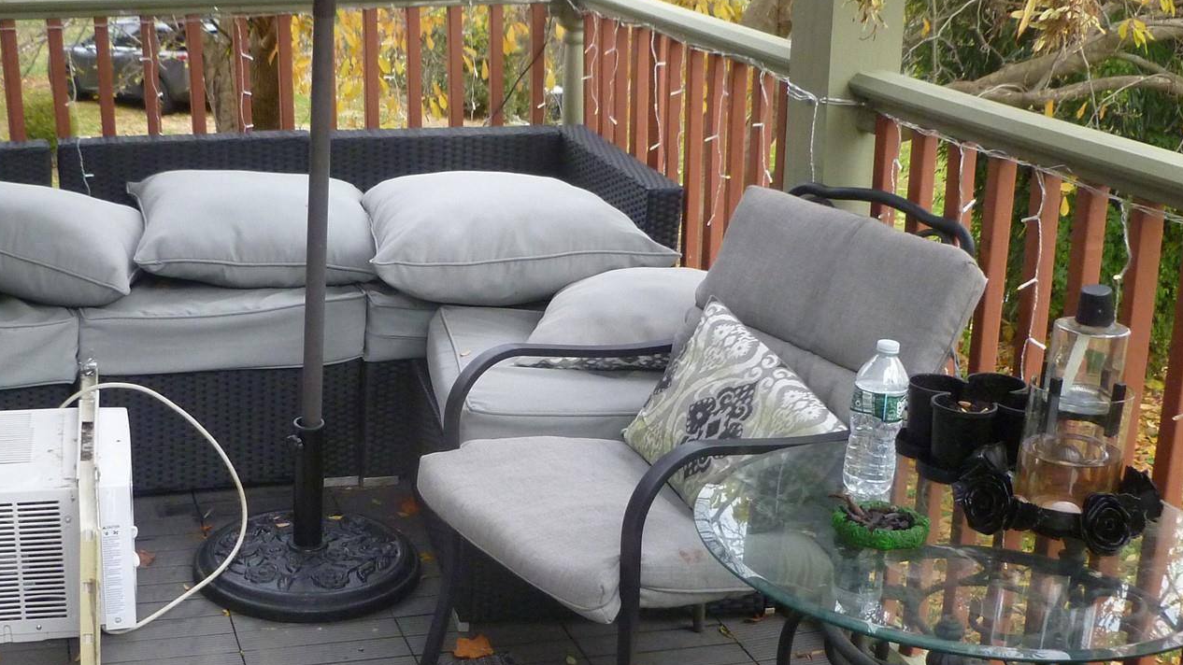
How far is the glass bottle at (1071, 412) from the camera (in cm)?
196.6
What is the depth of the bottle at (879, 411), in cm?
200.5
